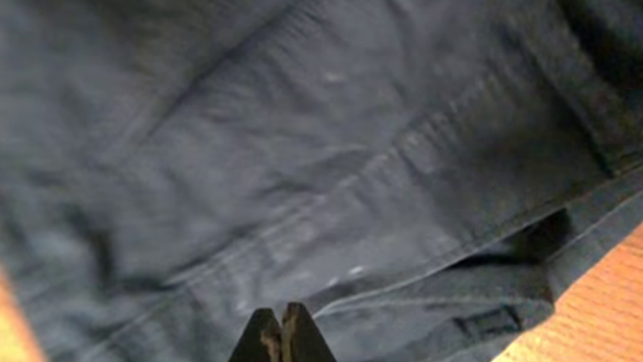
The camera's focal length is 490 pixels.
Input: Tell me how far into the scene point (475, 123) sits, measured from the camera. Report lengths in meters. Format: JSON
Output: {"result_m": 0.163}
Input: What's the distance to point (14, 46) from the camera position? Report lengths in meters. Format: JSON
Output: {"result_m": 0.236}
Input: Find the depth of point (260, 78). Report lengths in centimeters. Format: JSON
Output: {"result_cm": 19.1}
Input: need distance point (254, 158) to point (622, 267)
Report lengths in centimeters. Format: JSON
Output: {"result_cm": 13.4}
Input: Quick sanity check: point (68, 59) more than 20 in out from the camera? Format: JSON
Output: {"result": false}
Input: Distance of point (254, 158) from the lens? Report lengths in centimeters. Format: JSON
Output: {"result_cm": 19.3}
